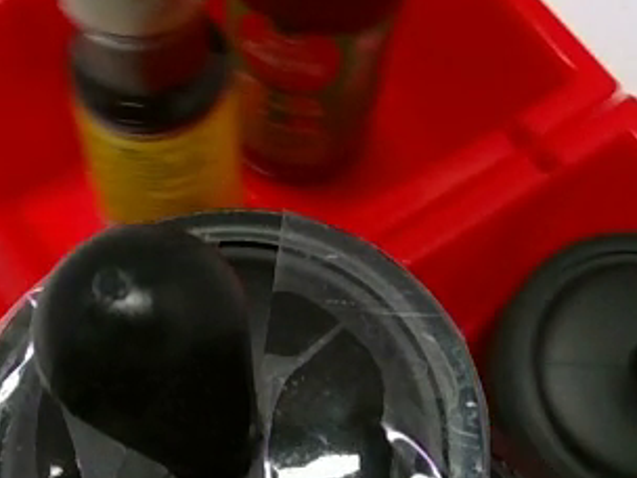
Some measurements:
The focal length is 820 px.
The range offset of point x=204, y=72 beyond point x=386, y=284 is 75 millimeters.
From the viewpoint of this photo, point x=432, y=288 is 212 millimeters away.
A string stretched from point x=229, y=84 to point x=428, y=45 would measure 103 millimeters.
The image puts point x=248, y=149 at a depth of 277 millimeters.
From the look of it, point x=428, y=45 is 270 millimeters from the camera.
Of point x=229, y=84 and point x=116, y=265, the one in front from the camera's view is point x=116, y=265.
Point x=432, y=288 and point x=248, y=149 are 94 millimeters apart.
